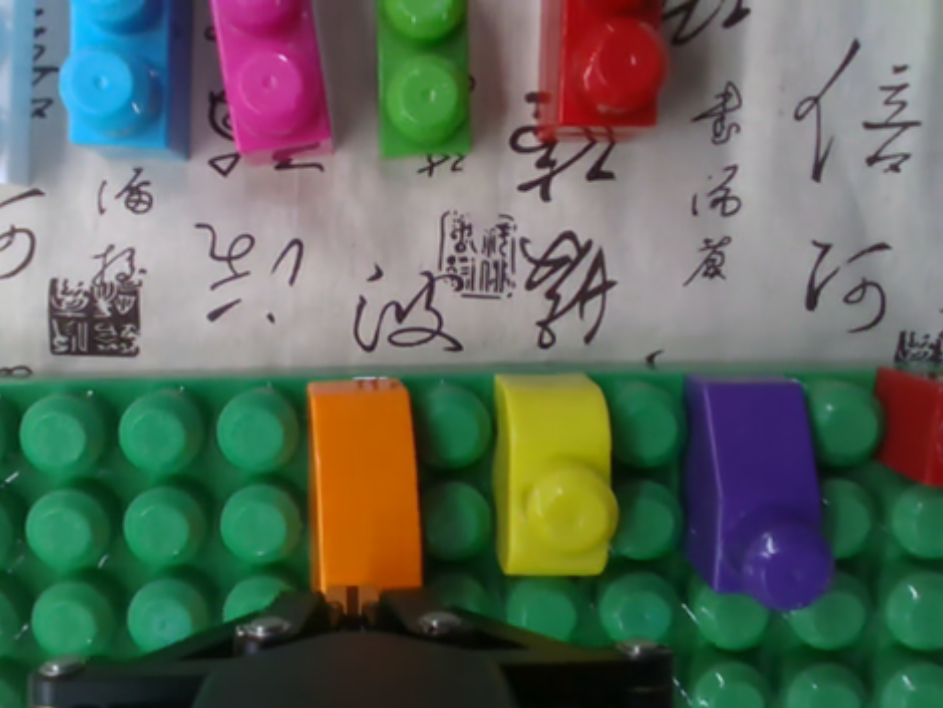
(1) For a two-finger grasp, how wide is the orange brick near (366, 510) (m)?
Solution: 0.032 metres or so.
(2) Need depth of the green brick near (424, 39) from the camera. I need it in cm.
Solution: Estimated at 29.1 centimetres.
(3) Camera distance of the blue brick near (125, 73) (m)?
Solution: I'd say 0.264 metres.
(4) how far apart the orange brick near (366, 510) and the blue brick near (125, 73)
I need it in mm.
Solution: It comes to 148 millimetres.
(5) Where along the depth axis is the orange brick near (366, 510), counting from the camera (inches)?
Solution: The camera is 11.0 inches from the orange brick near (366, 510).
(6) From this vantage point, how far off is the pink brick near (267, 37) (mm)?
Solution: It's about 275 millimetres away.
